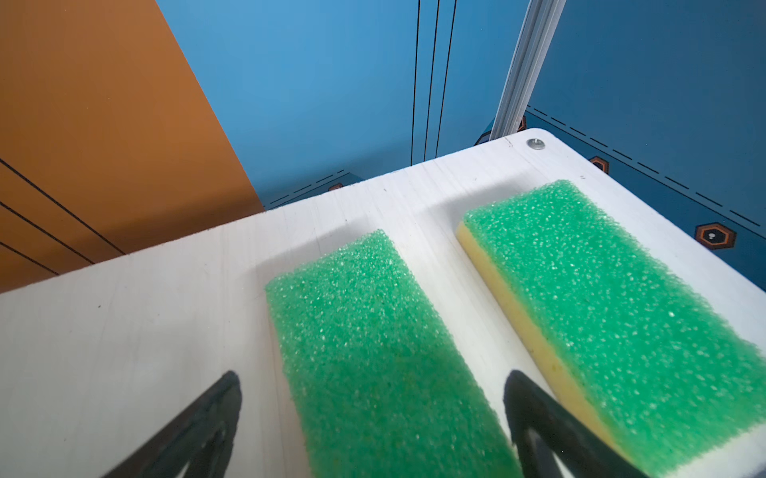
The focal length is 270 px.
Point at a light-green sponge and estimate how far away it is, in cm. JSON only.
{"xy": [374, 331], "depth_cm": 11.6}
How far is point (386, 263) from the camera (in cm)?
13.5
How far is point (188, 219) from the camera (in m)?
0.413
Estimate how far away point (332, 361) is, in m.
0.110
